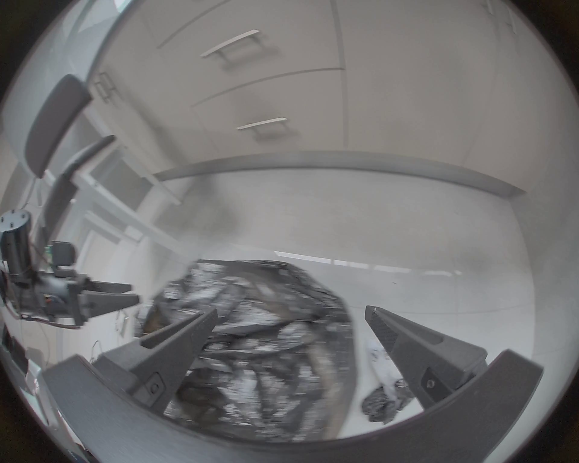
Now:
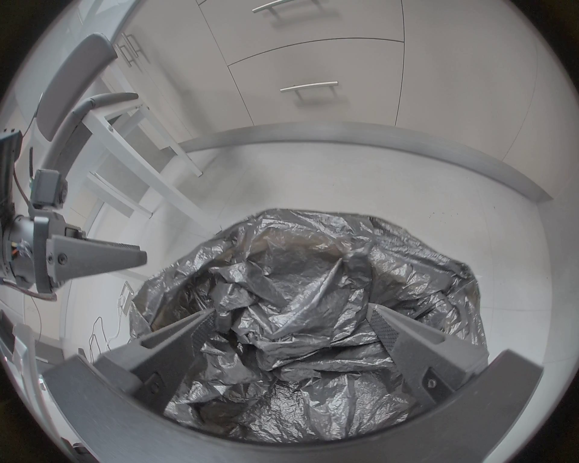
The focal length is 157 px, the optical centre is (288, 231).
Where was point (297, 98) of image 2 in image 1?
[255, 133]
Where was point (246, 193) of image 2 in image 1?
[219, 222]
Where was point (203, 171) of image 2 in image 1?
[182, 200]
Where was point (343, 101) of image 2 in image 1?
[295, 133]
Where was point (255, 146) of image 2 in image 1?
[227, 174]
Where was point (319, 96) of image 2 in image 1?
[273, 130]
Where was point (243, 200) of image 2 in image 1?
[217, 229]
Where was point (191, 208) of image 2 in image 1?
[171, 243]
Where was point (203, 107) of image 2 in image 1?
[175, 143]
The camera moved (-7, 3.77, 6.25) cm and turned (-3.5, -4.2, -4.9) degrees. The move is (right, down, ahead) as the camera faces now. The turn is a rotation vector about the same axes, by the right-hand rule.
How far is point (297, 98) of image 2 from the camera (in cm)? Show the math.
Match in image 1: (255, 133)
Lens distortion: too large to triangulate
Depth by eye ≈ 36.2 cm
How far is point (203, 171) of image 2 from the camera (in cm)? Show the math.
Match in image 1: (182, 200)
Lens distortion: too large to triangulate
Depth by eye ≈ 65.0 cm
